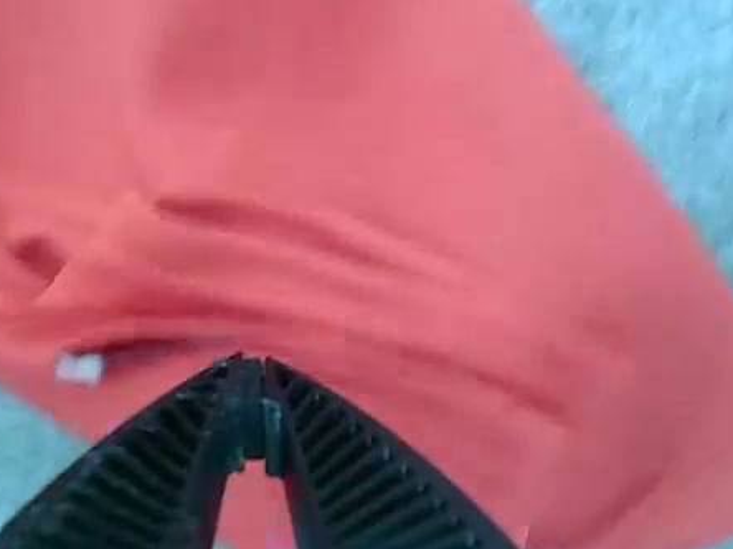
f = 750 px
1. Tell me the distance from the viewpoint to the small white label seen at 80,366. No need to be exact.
0.16 m
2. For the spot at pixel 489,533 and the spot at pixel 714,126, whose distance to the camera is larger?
the spot at pixel 714,126
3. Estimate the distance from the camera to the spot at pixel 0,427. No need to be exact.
0.17 m
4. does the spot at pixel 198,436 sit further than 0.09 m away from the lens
yes
